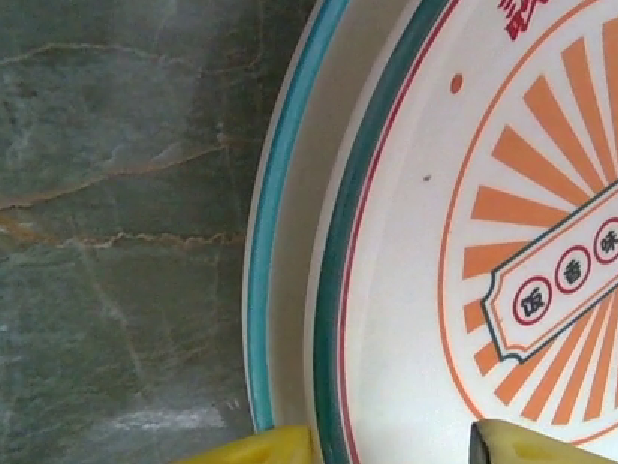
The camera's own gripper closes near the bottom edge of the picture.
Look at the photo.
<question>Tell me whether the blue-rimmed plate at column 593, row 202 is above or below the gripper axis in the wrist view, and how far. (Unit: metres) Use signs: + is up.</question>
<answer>+0.021</answer>
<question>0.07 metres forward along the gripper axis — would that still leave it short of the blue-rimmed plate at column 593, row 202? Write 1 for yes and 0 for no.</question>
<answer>0</answer>
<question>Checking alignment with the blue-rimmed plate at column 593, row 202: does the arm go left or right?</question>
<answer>right</answer>
